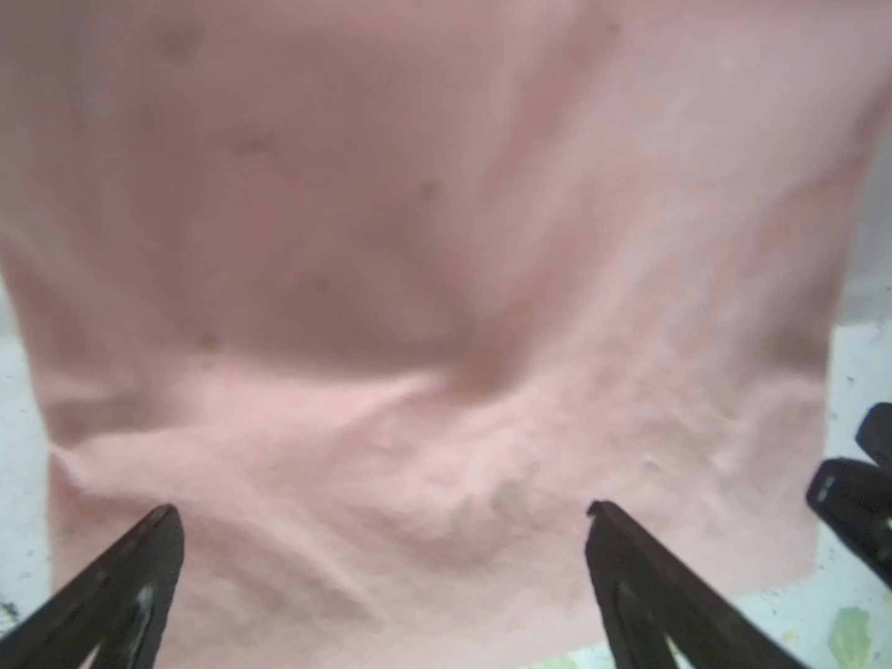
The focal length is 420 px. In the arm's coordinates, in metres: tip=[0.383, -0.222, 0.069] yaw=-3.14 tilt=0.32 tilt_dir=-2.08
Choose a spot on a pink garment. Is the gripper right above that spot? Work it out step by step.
Pink garment: pixel (557, 124)
Spot straight below the gripper: (358, 415)
Gap right in the picture ≈ 0.050 m
Gap up in the picture ≈ 0.088 m
Picture right, in the arm's axes = (cos(yaw), sin(yaw)) = (cos(-3.14), sin(-3.14)) = (-1.000, -0.002)
Picture up, in the arm's axes = (-sin(yaw), cos(yaw)) = (0.002, -1.000)
Move = gap right · picture right + gap up · picture up = 0.050 · (-1.000, -0.002) + 0.088 · (0.002, -1.000) = (-0.050, -0.088) m
New position = tip + move = (0.383, -0.222) + (-0.050, -0.088) = (0.333, -0.310) m
Distance to move = √((-0.050)² + (-0.088)²) = 0.101 m
Lined up (within 0.02 m)? 0.101 ≥ 0.02, so no
